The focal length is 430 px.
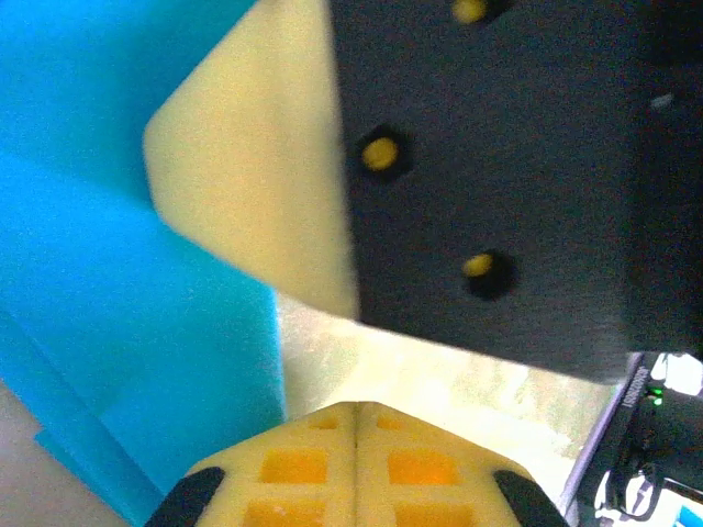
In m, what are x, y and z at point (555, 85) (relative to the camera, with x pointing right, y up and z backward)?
(0.019, 0.016, -0.039)

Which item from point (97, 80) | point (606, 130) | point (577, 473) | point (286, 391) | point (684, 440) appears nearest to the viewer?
point (606, 130)

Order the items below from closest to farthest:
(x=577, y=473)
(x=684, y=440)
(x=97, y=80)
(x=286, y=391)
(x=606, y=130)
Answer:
(x=606, y=130) < (x=97, y=80) < (x=286, y=391) < (x=577, y=473) < (x=684, y=440)

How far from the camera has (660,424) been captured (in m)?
0.292

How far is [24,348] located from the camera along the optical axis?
0.197 feet

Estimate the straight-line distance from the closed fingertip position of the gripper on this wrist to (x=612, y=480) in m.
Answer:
0.269

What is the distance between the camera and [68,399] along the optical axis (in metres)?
0.065

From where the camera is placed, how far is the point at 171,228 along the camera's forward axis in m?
0.072

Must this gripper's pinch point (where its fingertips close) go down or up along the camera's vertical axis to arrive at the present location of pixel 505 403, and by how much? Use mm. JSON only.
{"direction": "down", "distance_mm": 27}

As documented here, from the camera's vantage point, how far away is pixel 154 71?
67mm

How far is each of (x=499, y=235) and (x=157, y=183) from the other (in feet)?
0.165

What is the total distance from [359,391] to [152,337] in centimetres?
5.7

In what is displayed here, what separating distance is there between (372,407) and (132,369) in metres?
0.045

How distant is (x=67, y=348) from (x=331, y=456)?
0.043m

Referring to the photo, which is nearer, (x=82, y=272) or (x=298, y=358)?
(x=82, y=272)

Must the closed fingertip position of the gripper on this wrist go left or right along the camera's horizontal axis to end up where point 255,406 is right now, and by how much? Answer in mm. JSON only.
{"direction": "left", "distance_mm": 21}

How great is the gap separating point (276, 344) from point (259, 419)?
0.016 meters

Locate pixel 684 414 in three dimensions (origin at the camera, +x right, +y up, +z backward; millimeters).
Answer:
(227, -103, -291)

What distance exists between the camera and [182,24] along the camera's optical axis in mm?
69

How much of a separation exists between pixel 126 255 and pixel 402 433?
0.180 ft

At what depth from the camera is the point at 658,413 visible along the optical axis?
297 mm

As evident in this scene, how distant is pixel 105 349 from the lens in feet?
0.222

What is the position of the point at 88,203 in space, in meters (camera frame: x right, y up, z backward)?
(-0.039, 0.009, -0.063)

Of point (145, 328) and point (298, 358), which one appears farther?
point (298, 358)

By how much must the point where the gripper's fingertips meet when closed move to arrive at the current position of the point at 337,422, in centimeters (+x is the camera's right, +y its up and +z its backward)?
(-0.4, 0.0, 1.5)

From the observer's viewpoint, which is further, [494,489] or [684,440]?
[684,440]

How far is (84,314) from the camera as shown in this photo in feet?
0.212
